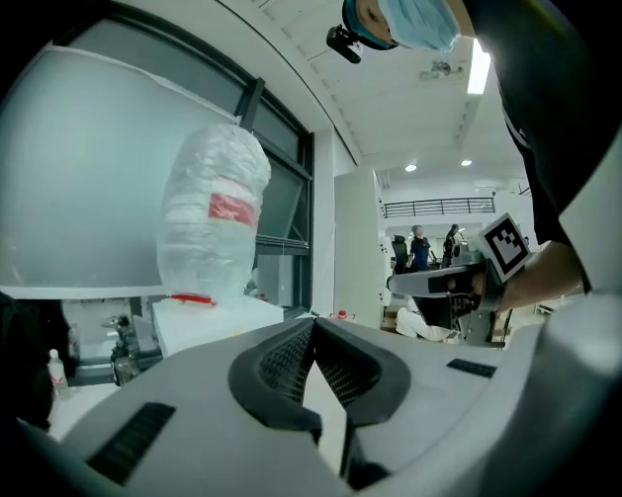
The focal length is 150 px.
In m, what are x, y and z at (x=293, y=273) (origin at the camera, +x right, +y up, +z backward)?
(-0.209, -0.291, -1.726)

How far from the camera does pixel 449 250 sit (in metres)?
2.886

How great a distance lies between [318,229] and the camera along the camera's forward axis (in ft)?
5.250

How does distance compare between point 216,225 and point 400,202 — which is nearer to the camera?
point 216,225

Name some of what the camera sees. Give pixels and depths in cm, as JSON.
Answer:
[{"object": "dispenser", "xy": [193, 297], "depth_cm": 27.8}]

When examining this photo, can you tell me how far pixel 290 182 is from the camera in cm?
158.6

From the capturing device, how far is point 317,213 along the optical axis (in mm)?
1625

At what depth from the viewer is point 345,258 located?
1.442 metres

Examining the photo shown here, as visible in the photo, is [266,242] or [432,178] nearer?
[266,242]

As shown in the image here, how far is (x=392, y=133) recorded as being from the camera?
1958 mm

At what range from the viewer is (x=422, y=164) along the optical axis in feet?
7.378

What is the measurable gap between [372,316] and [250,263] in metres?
1.293

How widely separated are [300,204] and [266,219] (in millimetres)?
506

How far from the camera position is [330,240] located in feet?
4.985

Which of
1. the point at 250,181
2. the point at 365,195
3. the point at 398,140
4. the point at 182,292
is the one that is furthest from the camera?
the point at 398,140

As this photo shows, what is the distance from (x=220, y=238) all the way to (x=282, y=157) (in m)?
1.272

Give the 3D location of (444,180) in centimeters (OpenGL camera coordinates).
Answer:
(646.4, 330.8, -535.3)

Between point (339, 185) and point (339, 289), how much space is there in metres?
1.114
